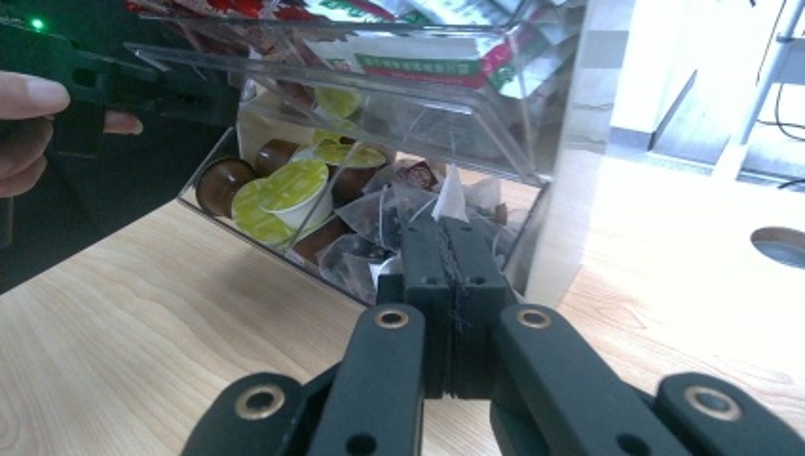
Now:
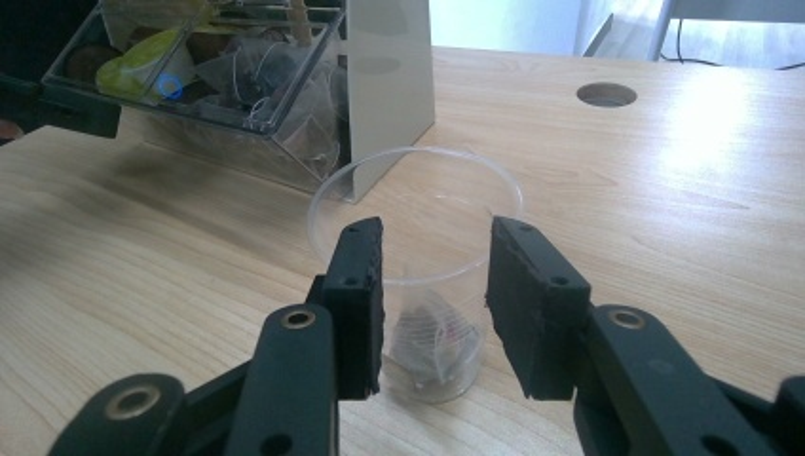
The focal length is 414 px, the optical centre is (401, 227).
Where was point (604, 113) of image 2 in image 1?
[796, 279]
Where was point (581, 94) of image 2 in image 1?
[754, 236]
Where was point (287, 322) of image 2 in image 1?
on the gripper
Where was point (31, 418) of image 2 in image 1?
out of view
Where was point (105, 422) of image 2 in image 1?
on the gripper
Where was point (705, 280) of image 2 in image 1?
out of view
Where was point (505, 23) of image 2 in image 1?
hidden
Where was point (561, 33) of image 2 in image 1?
[643, 93]
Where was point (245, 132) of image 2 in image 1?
hidden
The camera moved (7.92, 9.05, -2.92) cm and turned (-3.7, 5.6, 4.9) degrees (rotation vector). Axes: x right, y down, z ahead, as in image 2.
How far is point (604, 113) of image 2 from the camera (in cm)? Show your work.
Same point in image 1: (796, 279)
Lens distortion: small
With the camera's turn undone = (796, 279) rotated by (3.7, -5.6, -4.9) degrees = (726, 220)
Parallax in x = 726 − 604 = 122 px
Pixels from centre = 726 − 401 = 325 px
Depth = (focal length × move right − pixels from centre × move ahead) ÷ parallax = (414 × 7.92 − 325 × (-2.92)) ÷ 122 = (3278.88 − (-949)) ÷ 122 = 4227.88 ÷ 122 = 34.7 cm
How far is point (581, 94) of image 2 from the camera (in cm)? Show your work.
Same point in image 1: (754, 236)
Lens distortion: small
With the camera's turn undone = (754, 236) rotated by (3.7, -5.6, -4.9) degrees = (689, 183)
Parallax in x = 689 − 581 = 108 px
Pixels from centre = 689 − 401 = 288 px
Depth = (focal length × move right − pixels from centre × move ahead) ÷ parallax = (414 × 7.92 − 288 × (-2.92)) ÷ 108 = (3278.88 − (-840.96)) ÷ 108 = 4119.84 ÷ 108 = 38.1 cm
